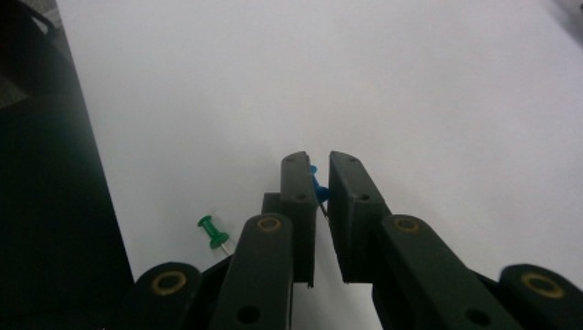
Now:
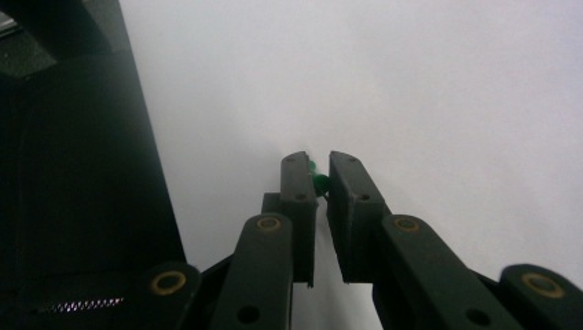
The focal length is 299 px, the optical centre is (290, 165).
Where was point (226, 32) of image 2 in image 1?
[170, 69]
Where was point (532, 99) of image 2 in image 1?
[453, 116]
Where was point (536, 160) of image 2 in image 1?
[459, 172]
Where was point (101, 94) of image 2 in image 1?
[54, 135]
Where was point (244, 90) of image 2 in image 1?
[188, 123]
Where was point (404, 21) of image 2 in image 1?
[335, 49]
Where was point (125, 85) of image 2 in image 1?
[78, 125]
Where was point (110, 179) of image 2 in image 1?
[65, 217]
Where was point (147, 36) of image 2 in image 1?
[97, 77]
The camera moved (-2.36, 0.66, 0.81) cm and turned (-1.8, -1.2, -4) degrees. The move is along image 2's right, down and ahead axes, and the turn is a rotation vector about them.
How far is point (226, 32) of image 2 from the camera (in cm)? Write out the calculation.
In image 1: (170, 69)
Lens distortion: small
Corrected for the turn = (170, 69) rotated by (1.8, 1.2, 4) degrees = (183, 51)
Shift in x = 183 - 226 = -43 px
Pixels from centre = 183 - 290 = -107 px
Depth = (focal length × move right - pixels from centre × move ahead) / shift = (299 × (-2.36) - (-107) × 0.81) / (-43) = (-705.64 - (-86.67)) / (-43) = -618.97 / (-43) = 14.4 cm
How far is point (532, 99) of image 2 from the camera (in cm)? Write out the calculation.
In image 1: (453, 116)
Lens distortion: small
Corrected for the turn = (453, 116) rotated by (1.8, 1.2, 4) degrees = (465, 118)
Shift in x = 465 - 532 = -67 px
Pixels from centre = 465 - 290 = 175 px
Depth = (focal length × move right - pixels from centre × move ahead) / shift = (299 × (-2.36) - 175 × 0.81) / (-67) = (-705.64 - 141.75) / (-67) = -847.39 / (-67) = 12.6 cm
